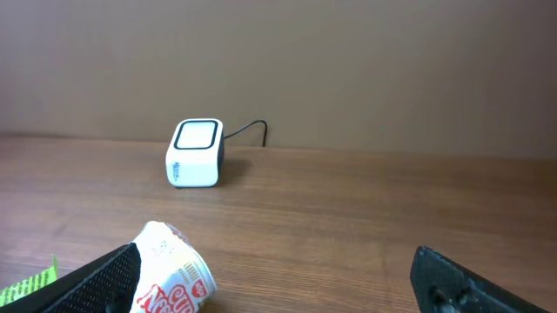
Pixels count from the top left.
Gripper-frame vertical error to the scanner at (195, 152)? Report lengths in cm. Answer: 12.3 down
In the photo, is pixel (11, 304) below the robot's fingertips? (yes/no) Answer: yes
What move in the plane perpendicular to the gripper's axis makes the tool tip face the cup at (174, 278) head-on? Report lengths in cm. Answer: 8.2 to the left / 11.3 down
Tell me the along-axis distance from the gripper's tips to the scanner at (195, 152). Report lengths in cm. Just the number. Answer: 36.6
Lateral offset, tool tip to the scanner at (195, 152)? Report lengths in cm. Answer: 13.9 to the left
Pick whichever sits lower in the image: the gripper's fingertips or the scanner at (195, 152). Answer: the gripper's fingertips
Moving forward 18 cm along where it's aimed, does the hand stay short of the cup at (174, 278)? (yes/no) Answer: no
